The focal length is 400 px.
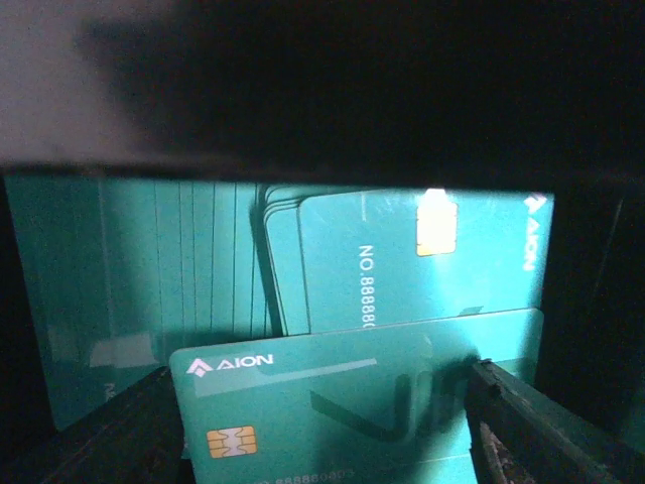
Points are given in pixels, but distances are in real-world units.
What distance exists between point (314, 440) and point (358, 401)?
1.5 cm

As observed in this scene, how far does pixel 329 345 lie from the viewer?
0.090m

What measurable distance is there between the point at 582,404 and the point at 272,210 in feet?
0.304

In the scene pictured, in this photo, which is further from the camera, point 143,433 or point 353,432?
point 353,432

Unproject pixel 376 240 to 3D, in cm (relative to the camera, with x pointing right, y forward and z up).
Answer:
(1.2, 8.4, 0.1)

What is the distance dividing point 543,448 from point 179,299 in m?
0.079

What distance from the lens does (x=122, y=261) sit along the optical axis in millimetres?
93

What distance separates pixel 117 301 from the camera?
3.80 inches

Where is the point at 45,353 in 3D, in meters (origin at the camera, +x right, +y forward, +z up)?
(-0.072, 0.102, -0.028)

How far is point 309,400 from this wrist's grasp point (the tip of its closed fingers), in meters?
0.004

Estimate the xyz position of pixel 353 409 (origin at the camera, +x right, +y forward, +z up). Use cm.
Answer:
(0.8, 9.5, -4.0)

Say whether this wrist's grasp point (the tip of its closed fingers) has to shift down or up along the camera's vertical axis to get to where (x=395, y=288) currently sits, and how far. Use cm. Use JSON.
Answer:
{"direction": "up", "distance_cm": 2.5}

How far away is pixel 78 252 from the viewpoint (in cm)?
9.3

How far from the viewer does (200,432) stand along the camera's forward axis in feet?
0.308

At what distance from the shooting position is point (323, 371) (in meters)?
0.092

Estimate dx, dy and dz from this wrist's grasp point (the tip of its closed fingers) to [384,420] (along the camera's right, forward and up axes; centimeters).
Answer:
(1.5, 0.2, -0.9)

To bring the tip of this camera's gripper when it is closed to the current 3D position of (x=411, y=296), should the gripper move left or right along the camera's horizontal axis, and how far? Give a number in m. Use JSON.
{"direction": "right", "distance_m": 0.019}

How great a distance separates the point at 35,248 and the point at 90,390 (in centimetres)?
4.0

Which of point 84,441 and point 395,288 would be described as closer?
point 84,441

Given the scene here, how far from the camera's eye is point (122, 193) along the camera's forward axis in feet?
0.290

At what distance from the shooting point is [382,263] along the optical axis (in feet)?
0.280

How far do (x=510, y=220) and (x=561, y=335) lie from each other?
3.6 cm

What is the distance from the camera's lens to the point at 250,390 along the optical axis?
92mm

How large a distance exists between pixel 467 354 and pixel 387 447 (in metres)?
0.032
